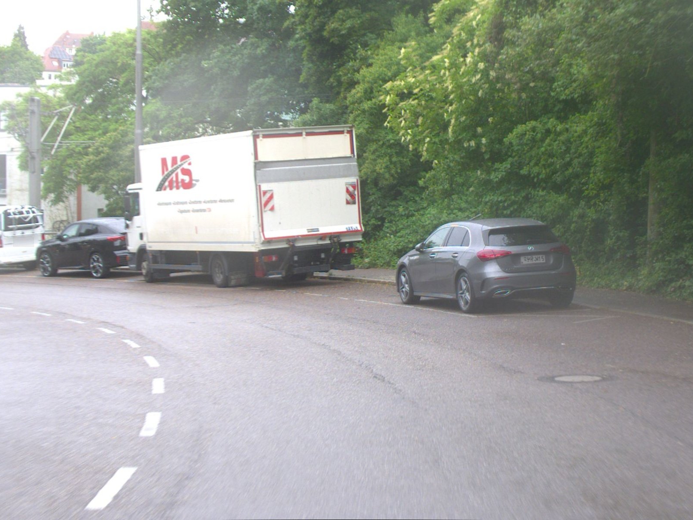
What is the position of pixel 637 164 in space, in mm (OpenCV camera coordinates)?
(5298, -1716, 27026)

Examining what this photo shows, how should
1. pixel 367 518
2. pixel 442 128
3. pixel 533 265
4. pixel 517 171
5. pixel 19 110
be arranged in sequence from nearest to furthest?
pixel 367 518, pixel 533 265, pixel 517 171, pixel 442 128, pixel 19 110

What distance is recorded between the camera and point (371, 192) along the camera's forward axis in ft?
106

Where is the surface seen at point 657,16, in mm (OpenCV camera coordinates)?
(4424, -3435, 21091)

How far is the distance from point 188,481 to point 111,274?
102 ft

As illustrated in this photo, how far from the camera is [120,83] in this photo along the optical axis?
7205 centimetres

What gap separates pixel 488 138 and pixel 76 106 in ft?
135

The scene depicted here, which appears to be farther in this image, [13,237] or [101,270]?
[13,237]

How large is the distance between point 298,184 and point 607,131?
7.09 metres

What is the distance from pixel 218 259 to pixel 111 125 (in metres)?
36.1

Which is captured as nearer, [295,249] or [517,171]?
[517,171]

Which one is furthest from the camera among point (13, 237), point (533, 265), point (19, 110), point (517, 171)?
point (19, 110)

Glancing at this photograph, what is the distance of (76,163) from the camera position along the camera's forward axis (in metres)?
68.5

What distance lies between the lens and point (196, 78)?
59732 mm

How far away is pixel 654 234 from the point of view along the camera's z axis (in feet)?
90.2

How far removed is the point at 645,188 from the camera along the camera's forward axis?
80.8ft

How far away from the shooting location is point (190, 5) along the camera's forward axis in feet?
194

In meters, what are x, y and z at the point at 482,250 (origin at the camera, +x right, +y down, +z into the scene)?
(2.13, -0.15, 23.19)

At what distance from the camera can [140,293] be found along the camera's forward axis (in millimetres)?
32535

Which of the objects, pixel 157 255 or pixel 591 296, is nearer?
pixel 591 296

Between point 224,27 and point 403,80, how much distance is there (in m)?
28.4

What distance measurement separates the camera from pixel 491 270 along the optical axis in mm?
22882

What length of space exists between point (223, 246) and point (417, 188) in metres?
6.30
